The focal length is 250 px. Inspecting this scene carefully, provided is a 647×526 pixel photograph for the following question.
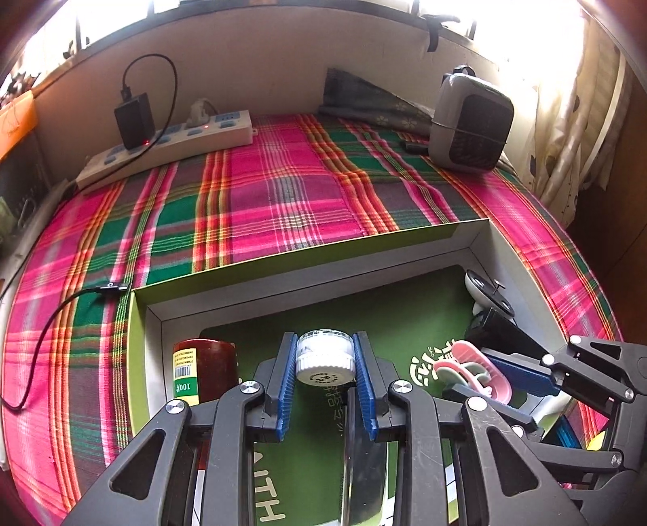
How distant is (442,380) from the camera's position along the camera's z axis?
11.6 centimetres

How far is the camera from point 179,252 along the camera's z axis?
0.523 feet

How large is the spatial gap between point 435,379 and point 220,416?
113 mm

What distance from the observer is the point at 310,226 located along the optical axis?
7.28 inches

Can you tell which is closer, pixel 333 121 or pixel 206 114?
pixel 206 114

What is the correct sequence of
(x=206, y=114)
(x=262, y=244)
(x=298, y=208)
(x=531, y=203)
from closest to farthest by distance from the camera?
1. (x=262, y=244)
2. (x=298, y=208)
3. (x=206, y=114)
4. (x=531, y=203)

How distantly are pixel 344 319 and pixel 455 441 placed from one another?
91 mm

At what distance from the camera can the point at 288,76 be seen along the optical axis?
284 millimetres

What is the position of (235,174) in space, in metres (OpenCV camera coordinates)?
(-0.086, -0.099, 0.221)

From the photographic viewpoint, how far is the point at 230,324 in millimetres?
132

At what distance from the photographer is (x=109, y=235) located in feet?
0.541

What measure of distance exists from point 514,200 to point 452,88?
0.590 ft

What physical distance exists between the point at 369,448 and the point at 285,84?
1.401ft

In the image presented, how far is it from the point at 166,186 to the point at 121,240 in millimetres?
77

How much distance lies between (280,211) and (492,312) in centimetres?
16.6

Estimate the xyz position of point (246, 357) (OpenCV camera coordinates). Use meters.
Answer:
(-0.040, 0.043, 0.122)

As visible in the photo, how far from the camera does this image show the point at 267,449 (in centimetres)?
9.5

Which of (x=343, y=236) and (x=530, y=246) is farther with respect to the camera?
(x=530, y=246)

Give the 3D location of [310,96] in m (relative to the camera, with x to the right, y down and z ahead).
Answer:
(-0.020, -0.282, 0.321)

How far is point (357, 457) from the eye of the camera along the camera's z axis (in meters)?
0.088

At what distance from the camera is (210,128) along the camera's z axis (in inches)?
9.49

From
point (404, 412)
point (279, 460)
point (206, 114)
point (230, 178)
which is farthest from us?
point (206, 114)
